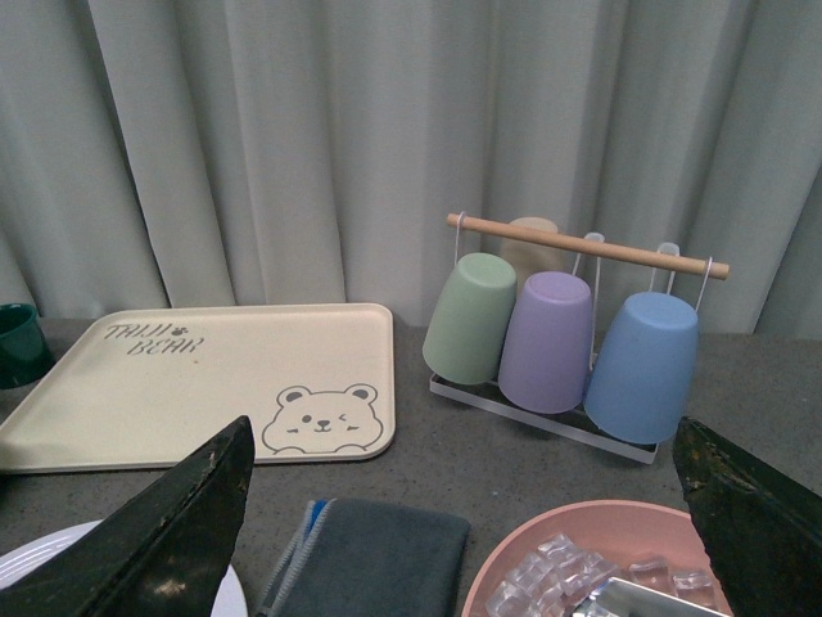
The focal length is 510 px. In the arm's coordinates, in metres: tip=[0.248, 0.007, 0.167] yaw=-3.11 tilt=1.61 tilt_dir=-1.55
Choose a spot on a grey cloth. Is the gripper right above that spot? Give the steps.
Grey cloth: pixel (364, 558)
Spot straight below the gripper: below the image
Offset right in the image ≈ -0.050 m
Offset up in the image ≈ 0.164 m
Image right, in the arm's axes = (cos(yaw), sin(yaw)) = (cos(-3.11), sin(-3.11)) = (-1.000, -0.032)
Image up, in the arm's axes = (-sin(yaw), cos(yaw)) = (0.032, -1.000)
Move = offset right · image right + offset up · image up = -0.050 · (-1.000, -0.032) + 0.164 · (0.032, -1.000) = (0.055, -0.162) m
Target = tip + move = (0.248, 0.007) + (0.055, -0.162) = (0.303, -0.155) m
Distance to move = √(0.055² + (-0.162)²) = 0.171 m
Lined up (within 0.02 m)? 0.171 ≥ 0.02, so no
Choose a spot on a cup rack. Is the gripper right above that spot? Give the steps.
Cup rack: pixel (572, 424)
Spot straight below the gripper: below the image
Offset right in the image ≈ 0.139 m
Offset up in the image ≈ 0.306 m
Image right, in the arm's axes = (cos(yaw), sin(yaw)) = (cos(-3.11), sin(-3.11)) = (-1.000, -0.032)
Image up, in the arm's axes = (-sin(yaw), cos(yaw)) = (0.032, -1.000)
Move = offset right · image right + offset up · image up = 0.139 · (-1.000, -0.032) + 0.306 · (0.032, -1.000) = (-0.129, -0.310) m
Target = tip + move = (0.248, 0.007) + (-0.129, -0.310) = (0.119, -0.303) m
Distance to move = √((-0.129)² + (-0.310)²) = 0.336 m
Lined up (within 0.02 m)? 0.336 ≥ 0.02, so no
